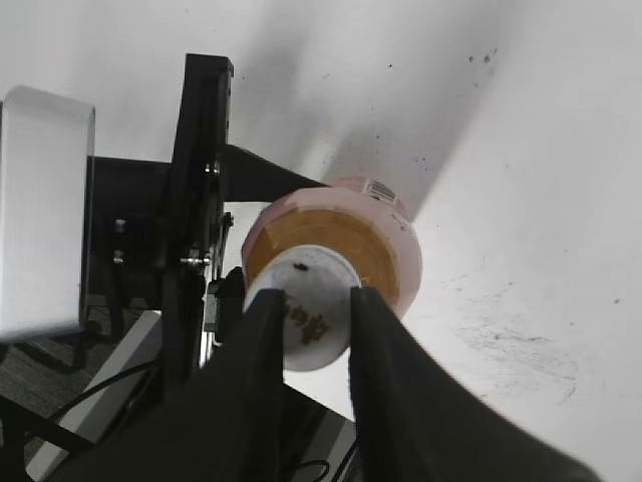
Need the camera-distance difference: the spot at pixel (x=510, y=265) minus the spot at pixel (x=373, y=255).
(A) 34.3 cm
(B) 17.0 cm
B
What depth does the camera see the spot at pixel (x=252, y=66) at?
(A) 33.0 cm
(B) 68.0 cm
A
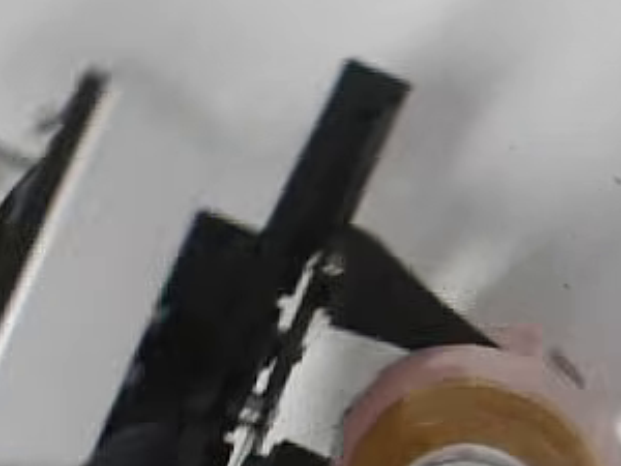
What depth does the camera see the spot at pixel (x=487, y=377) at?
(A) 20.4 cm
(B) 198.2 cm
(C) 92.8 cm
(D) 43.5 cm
A
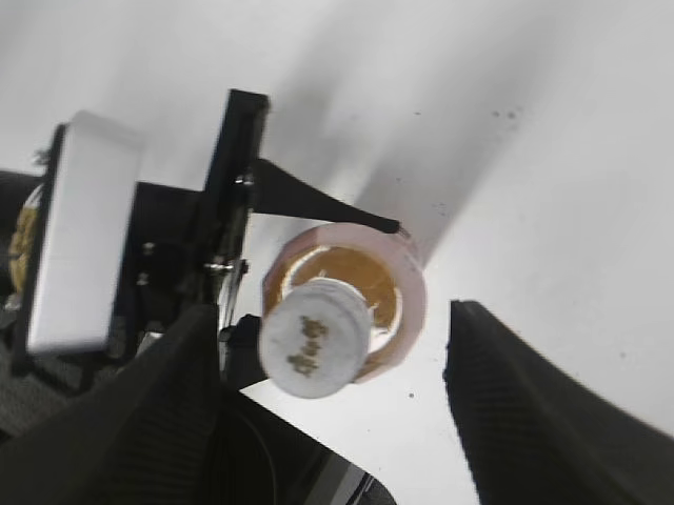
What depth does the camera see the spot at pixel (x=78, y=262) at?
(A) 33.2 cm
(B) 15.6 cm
B
